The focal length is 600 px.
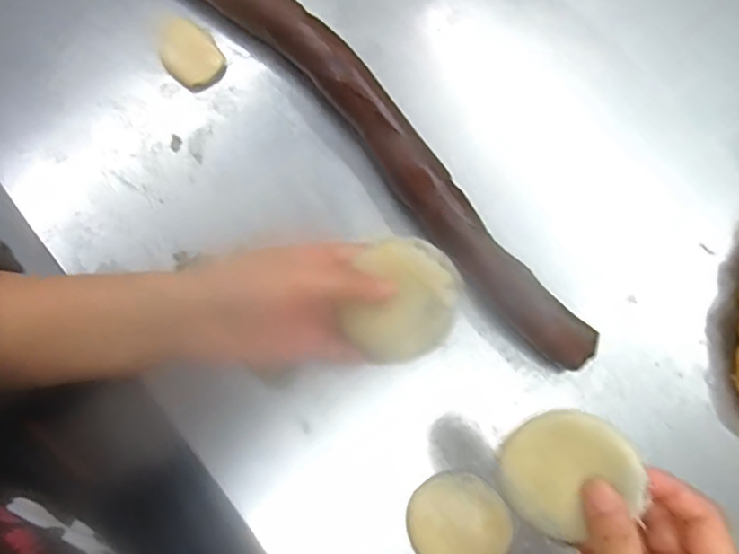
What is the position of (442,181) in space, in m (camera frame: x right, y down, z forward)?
(0.047, -0.066, 0.426)

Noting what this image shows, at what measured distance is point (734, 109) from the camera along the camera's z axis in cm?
51.1

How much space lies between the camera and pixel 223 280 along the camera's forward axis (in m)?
0.32

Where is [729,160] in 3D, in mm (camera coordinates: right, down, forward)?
(268, -89, 503)

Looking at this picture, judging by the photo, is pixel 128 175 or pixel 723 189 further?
pixel 723 189

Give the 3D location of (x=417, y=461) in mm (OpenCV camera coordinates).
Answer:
(31, 129, 433)

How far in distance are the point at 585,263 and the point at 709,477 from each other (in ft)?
0.53

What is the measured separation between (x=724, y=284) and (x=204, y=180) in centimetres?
38.2

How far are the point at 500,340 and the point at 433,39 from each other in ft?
0.80

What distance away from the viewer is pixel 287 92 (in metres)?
0.45

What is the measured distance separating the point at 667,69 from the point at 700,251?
0.15 m

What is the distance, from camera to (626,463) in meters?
0.31

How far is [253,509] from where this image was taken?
413mm

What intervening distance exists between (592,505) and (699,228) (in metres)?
0.27

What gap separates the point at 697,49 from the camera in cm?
52.1

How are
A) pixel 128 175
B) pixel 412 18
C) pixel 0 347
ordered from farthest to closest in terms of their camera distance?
pixel 412 18 > pixel 128 175 > pixel 0 347

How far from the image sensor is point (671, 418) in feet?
1.48

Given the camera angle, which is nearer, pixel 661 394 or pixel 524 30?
pixel 661 394

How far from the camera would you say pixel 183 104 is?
17.28 inches

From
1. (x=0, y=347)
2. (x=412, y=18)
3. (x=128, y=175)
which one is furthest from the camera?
(x=412, y=18)

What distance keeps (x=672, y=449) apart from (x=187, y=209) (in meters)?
0.38

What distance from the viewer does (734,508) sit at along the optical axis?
0.44 m

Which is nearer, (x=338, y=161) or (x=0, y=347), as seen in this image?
(x=0, y=347)
